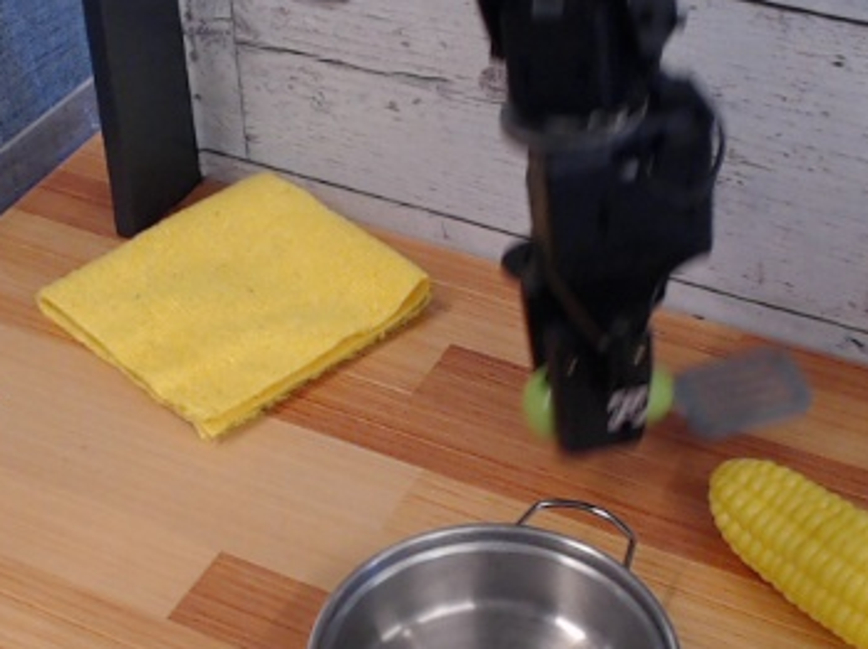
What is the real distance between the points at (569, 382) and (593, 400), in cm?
2.0
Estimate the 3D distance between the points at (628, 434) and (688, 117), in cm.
10.4
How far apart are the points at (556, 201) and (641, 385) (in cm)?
5.6
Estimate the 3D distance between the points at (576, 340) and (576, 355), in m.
0.004
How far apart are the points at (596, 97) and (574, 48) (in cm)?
1.5
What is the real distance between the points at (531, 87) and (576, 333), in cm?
7.2
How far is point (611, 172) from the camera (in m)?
0.413
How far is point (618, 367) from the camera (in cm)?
41.4
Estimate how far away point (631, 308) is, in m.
0.415
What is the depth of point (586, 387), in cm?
44.1
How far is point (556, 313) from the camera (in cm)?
47.6
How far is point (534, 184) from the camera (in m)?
0.433
